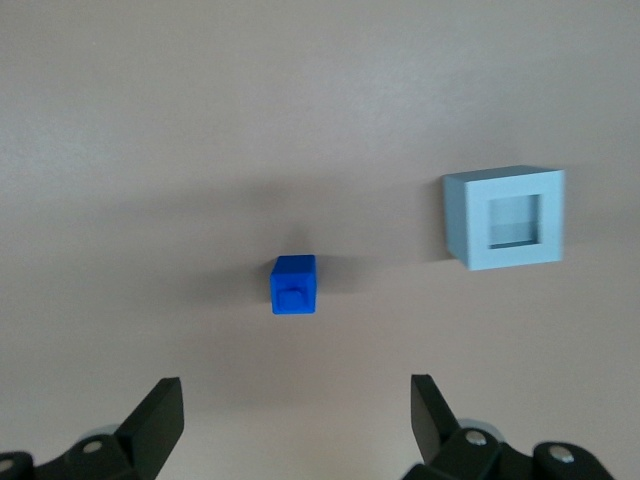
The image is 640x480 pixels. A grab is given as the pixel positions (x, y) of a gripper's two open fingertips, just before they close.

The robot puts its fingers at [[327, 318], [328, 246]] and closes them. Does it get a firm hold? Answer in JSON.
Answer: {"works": false, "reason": "slips"}

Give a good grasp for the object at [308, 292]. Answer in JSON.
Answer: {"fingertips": [[265, 286], [324, 283]]}

